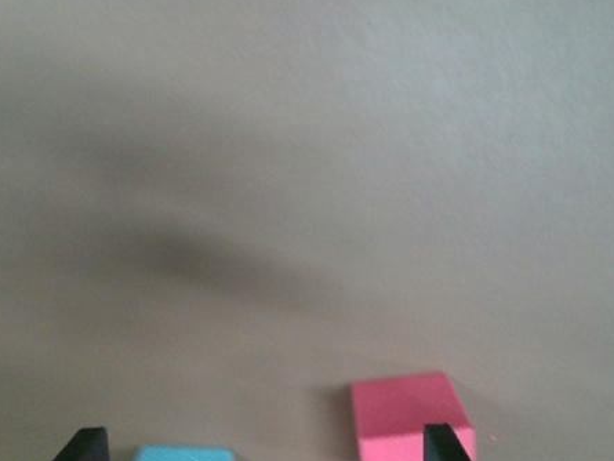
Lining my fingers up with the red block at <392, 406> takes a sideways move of 6.3 cm to the right.
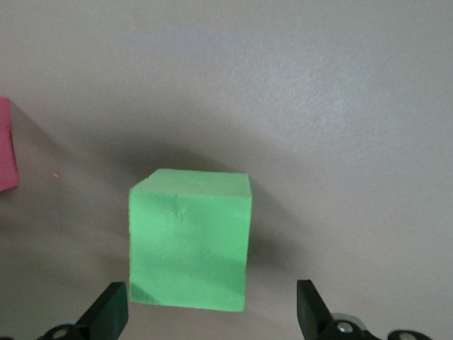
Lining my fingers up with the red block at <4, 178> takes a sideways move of 13.6 cm to the left.
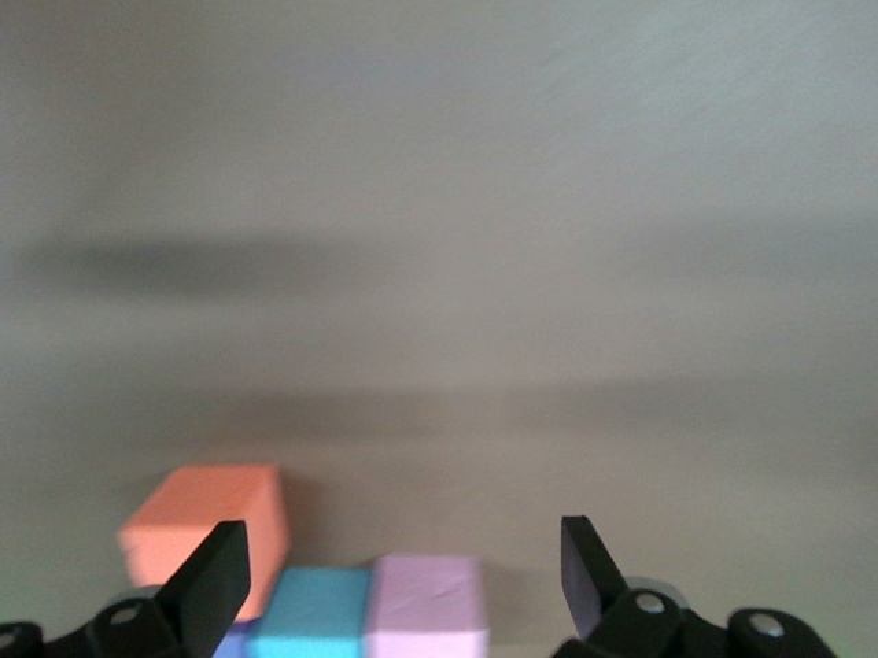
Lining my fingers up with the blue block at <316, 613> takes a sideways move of 6.3 cm to the left.
